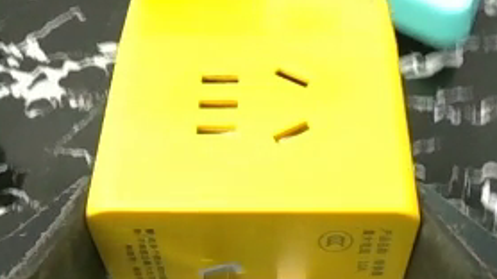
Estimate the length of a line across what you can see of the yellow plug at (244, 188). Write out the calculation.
Actual span ~ 5.6 cm
Opposite edges: (92, 188), (413, 188)
Span in the image = 413 - 92 = 321 px
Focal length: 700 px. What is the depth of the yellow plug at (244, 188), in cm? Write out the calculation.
Distance from the camera = focal length * actual span / span in the image = 700 * 5.6 / 321 = 12.2 cm
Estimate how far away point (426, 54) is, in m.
0.495
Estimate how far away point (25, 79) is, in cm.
48.9
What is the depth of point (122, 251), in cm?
12.8
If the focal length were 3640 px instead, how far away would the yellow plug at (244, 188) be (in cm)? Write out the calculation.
Distance from the camera = focal length * actual span / span in the image = 3640 * 5.6 / 321 = 63.5 cm
